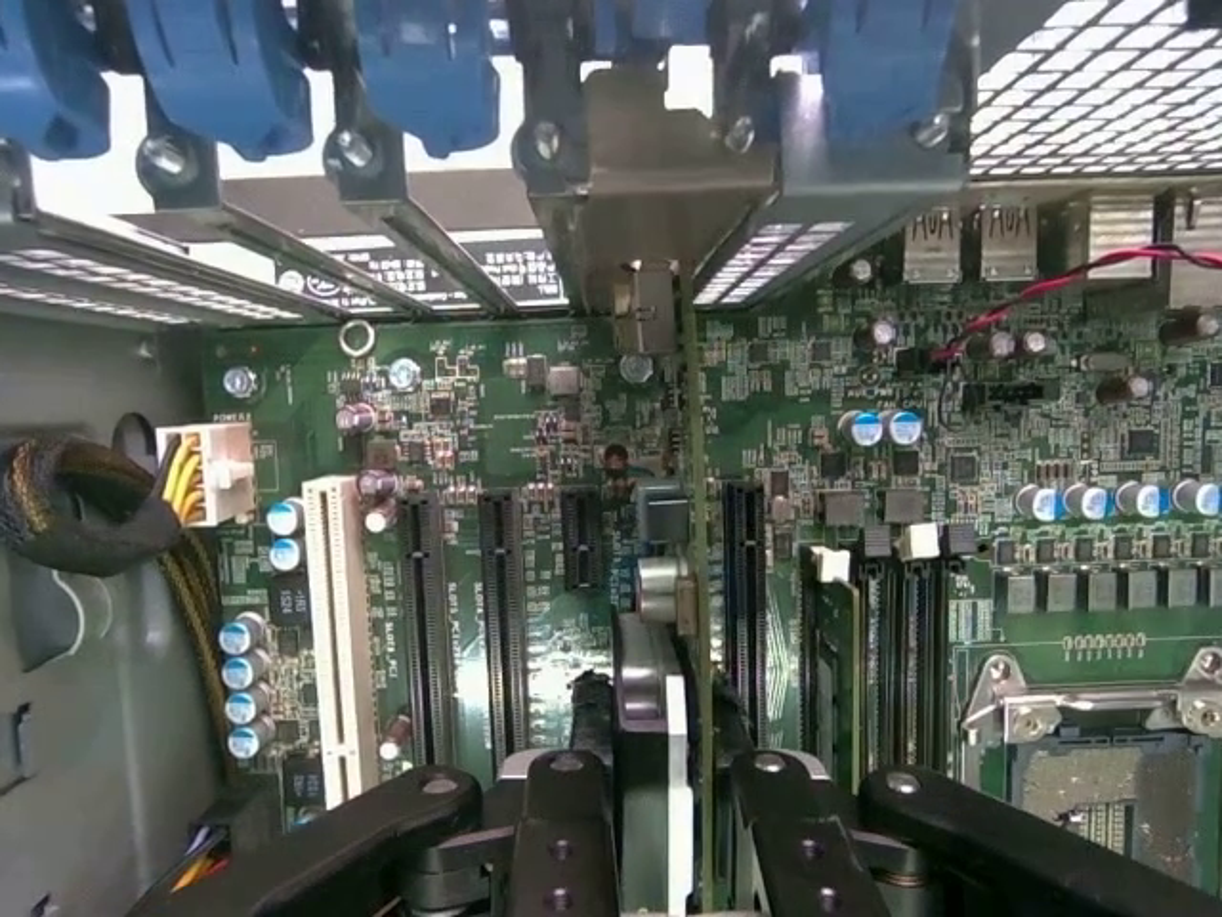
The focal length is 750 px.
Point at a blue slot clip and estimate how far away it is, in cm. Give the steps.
Pixel: (411, 77)
Edges: (363, 79), (499, 79)
Span in pixels = 499 − 363 = 136 px
Physical span ≈ 1.2 cm
Distance = focal length × physical span ÷ span in pixels = 750 × 1.2 ÷ 136 = 6.6 cm
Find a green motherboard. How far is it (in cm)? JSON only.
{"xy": [516, 440], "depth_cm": 19.1}
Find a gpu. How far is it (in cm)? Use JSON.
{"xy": [653, 707], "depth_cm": 11.8}
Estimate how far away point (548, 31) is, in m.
0.075
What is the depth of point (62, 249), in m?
0.095
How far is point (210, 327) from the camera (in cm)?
18.2
